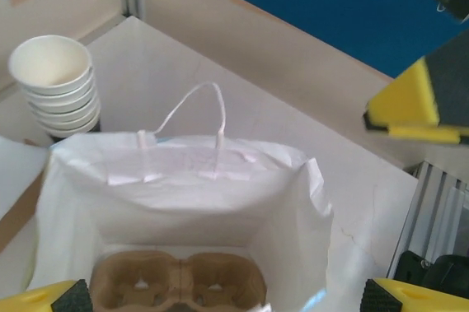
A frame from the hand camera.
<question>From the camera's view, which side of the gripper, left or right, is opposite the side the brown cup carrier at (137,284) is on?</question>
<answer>Right.</answer>
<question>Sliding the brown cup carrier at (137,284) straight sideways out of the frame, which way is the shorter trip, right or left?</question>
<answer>Left.</answer>
